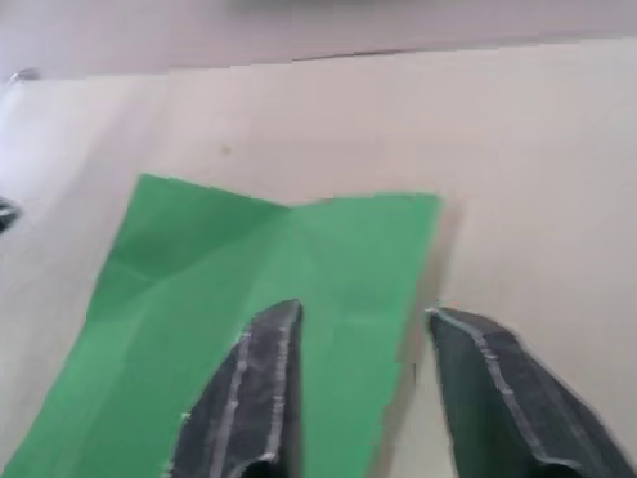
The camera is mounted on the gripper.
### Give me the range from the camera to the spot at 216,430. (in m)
Approximately 0.061 m.

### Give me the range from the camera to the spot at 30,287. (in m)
Approximately 0.268 m.

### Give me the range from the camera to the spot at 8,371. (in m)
Approximately 0.243 m.

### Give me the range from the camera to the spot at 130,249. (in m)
Approximately 0.249 m.

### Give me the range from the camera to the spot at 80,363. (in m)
Approximately 0.229 m.

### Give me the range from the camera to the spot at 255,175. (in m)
Approximately 0.250 m.

